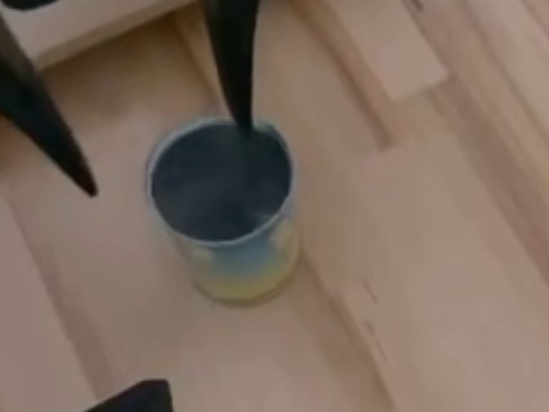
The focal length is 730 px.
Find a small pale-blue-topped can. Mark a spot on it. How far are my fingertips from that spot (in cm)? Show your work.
Where the fingertips would meet: at (424, 408), depth: about 10.9 cm
Small pale-blue-topped can: at (218, 166), depth: about 34.5 cm
Ahead = object depth - fingertip depth = 34.5 - 10.9 = 23.6 cm
Right of the fingertips: about -7.4 cm
Down from the fingertips: about -7.4 cm
Distance = sqrt(ahead^2 + right^2 + down^2) = sqrt(23.6^2 + (-7.4)^2 + (-7.4)^2) = 25.8 cm
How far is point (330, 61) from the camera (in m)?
0.461
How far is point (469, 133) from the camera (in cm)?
44.7
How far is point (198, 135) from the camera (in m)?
0.342
